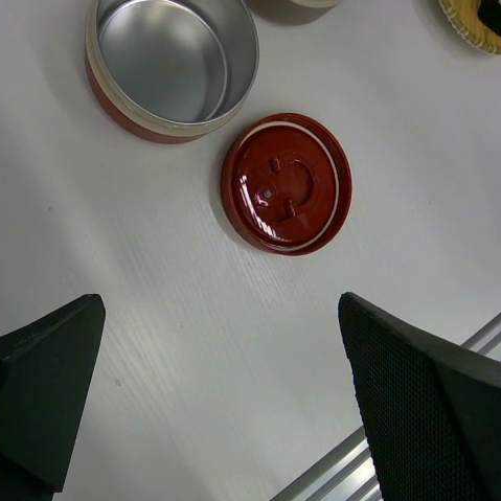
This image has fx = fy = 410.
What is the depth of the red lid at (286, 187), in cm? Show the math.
True size ≈ 11.7 cm
Endpoints: (286, 113), (286, 254)
Size in pixels = 254 − 113 = 141 px
Distance from the camera = focal length × true size ÷ size in pixels = 410 × 11.7 ÷ 141 = 34.0 cm
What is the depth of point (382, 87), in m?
0.385
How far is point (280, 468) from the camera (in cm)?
35.4
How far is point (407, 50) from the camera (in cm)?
39.5
